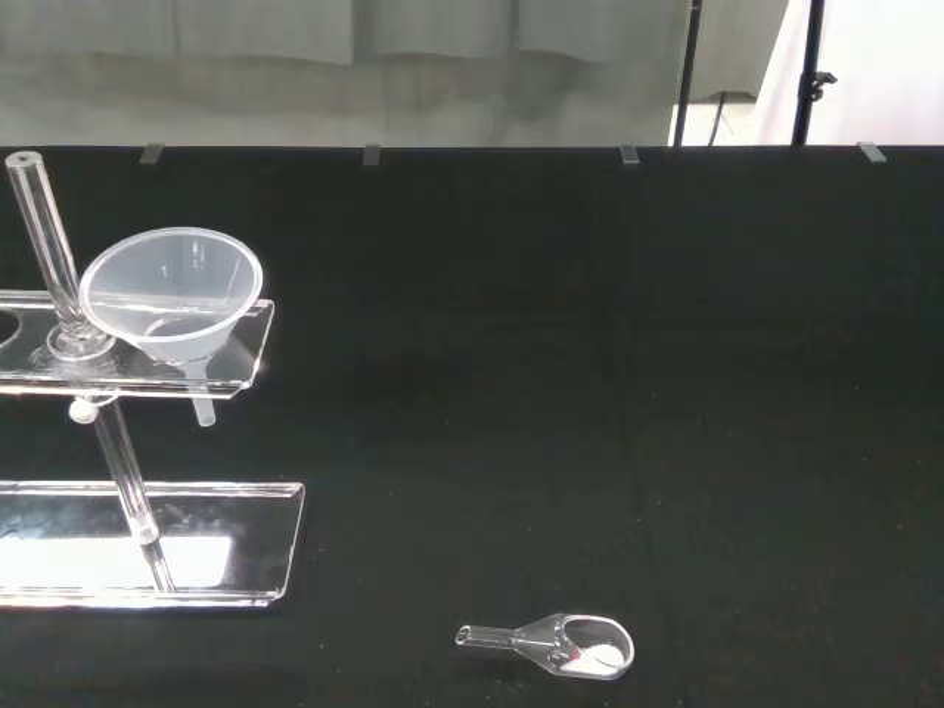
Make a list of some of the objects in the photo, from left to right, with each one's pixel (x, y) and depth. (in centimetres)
- clear acrylic funnel stand: [165, 313], 48.0 cm
- clear plastic funnel: [177, 295], 48.5 cm
- clear plastic scoop: [586, 646], 54.1 cm
- black tripod stand: [811, 81], 124.4 cm

